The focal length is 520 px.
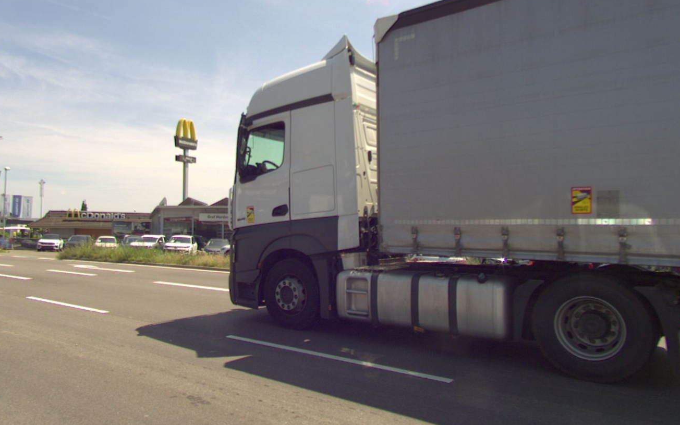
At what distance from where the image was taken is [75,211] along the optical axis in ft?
179

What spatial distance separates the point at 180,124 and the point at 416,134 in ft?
168

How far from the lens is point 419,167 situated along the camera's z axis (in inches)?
246

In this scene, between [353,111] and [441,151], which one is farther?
[441,151]

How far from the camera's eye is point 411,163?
6316mm

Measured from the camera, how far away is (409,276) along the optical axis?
6.24 metres

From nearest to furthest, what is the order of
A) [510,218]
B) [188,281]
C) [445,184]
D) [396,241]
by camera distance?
[510,218]
[396,241]
[445,184]
[188,281]

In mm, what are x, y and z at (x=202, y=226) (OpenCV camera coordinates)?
(-10263, 997, 38025)

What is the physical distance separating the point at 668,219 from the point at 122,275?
14.2 metres

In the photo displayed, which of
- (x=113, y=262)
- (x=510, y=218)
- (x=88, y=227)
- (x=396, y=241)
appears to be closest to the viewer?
(x=510, y=218)

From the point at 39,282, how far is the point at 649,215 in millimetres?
13473

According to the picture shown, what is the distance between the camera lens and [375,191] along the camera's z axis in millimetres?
6528

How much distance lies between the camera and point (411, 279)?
6.22m

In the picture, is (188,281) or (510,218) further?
(188,281)

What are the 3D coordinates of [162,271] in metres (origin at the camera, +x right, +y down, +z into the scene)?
(-5.92, 1.91, 16.84)

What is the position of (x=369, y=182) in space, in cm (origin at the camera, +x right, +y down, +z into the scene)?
(36, -37, 659)

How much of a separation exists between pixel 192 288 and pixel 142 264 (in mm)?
8439

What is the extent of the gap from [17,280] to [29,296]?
4222 millimetres

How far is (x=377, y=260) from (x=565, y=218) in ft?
7.39

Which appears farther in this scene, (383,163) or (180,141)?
(180,141)

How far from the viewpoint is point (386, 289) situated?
6558 millimetres

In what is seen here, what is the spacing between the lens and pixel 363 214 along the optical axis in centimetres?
671

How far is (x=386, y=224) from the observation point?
21.2ft
